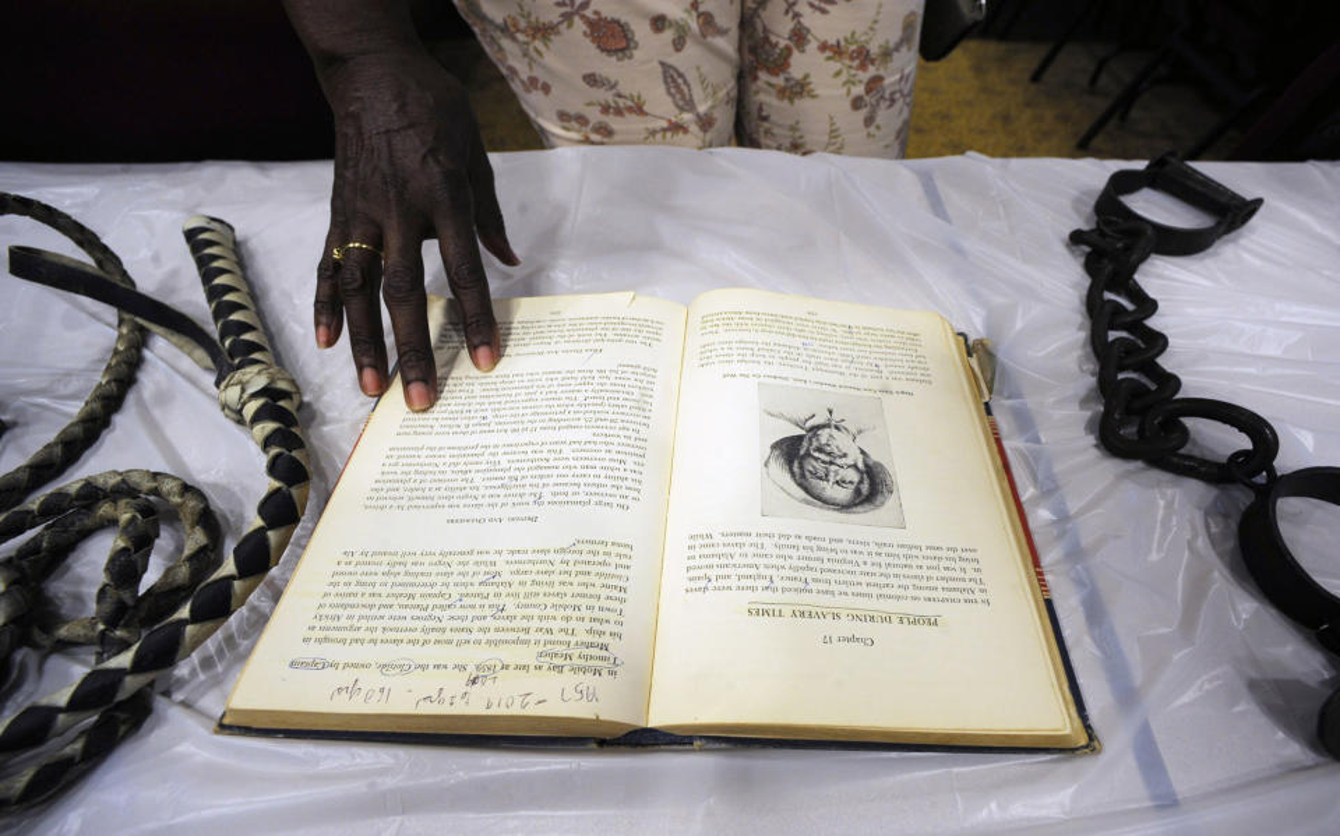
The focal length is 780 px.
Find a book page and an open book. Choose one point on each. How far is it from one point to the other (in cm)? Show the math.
Book page: at (489, 540), depth ≈ 31.0 cm
Open book: at (674, 542), depth ≈ 31.0 cm
Difference in the image plane ≈ 7.4 cm
Depth difference = 31.0 − 31.0 = 0.0 cm
Distance = √(difference in the image plane² + depth difference²) = √(7.4² + 0.0²) = 7.4 cm
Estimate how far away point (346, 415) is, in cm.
38.7
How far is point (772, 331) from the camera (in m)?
0.382
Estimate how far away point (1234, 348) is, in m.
0.408
